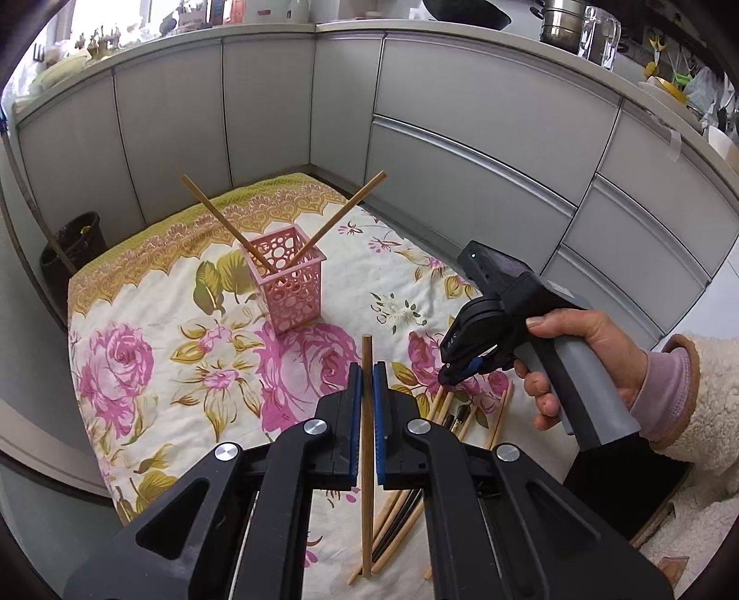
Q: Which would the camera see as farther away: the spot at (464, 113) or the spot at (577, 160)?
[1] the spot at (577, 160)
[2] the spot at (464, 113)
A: 2
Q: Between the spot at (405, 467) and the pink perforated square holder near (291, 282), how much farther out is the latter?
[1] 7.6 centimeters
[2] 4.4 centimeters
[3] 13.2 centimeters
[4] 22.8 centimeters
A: 4
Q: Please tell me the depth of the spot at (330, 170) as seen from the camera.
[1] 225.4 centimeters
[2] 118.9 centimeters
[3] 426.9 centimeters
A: 2
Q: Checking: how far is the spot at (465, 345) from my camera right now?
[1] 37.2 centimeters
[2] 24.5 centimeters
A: 2
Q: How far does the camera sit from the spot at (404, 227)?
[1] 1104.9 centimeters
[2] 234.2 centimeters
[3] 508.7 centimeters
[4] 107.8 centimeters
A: 4
